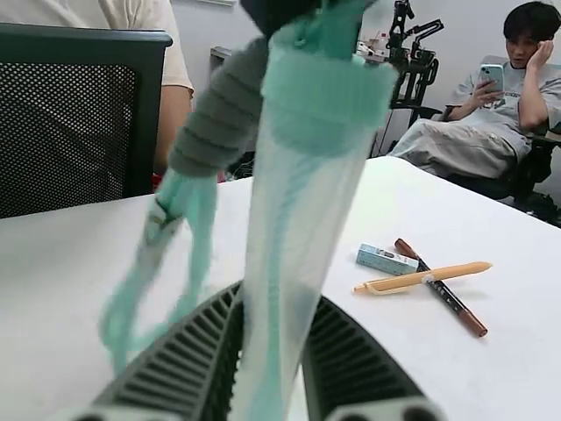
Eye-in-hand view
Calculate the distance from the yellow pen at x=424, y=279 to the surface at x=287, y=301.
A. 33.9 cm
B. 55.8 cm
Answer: A.
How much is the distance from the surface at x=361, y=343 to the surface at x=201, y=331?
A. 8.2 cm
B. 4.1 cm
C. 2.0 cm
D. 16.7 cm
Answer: B.
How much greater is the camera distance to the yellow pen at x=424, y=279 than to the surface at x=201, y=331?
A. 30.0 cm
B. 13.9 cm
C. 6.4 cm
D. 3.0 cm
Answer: A.
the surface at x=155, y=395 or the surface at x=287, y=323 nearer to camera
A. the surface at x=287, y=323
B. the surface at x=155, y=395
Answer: B.
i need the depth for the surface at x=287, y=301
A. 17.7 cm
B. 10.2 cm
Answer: B.
